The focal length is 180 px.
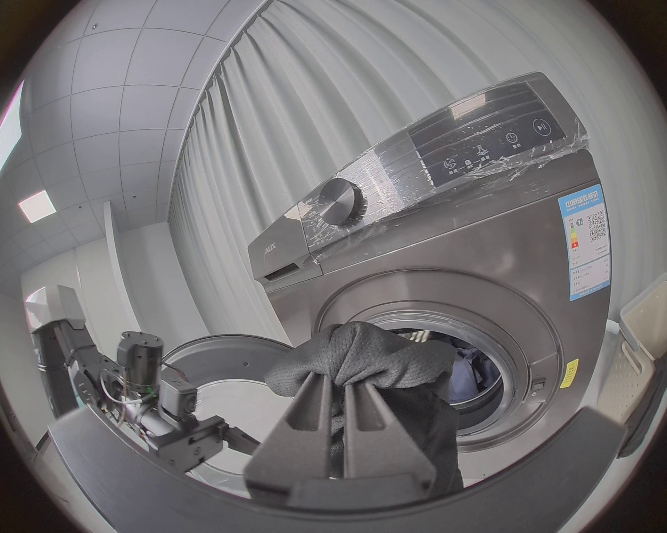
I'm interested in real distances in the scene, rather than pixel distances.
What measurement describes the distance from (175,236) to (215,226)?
2.306 metres

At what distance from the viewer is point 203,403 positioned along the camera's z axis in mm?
251

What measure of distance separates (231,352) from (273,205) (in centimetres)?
91.5

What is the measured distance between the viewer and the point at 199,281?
2373 mm

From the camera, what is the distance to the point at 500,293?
155 mm

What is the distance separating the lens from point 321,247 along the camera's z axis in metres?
0.260

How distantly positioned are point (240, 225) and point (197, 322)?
300.8 cm

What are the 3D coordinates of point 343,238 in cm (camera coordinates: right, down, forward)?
(1.2, -3.7, 23.8)

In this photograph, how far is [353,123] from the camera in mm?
684

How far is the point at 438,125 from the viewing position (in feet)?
0.457

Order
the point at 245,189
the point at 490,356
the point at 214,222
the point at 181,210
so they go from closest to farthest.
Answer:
the point at 490,356
the point at 245,189
the point at 214,222
the point at 181,210

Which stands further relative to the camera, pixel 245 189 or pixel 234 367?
pixel 245 189

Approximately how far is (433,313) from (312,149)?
2.936 feet

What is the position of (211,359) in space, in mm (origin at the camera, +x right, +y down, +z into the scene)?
(-228, 175, 272)

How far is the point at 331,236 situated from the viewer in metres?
0.245

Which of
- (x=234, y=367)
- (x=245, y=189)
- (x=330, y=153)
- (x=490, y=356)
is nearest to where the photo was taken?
(x=490, y=356)

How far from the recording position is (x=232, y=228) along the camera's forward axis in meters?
1.345

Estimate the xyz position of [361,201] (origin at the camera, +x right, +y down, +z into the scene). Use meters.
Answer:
(0.033, -0.077, 0.208)

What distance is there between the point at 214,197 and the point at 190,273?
1.972 metres

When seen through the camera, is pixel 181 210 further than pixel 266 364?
Yes

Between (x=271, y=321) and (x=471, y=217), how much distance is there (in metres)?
1.485

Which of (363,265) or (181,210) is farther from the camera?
(181,210)

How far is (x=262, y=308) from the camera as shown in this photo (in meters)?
1.427
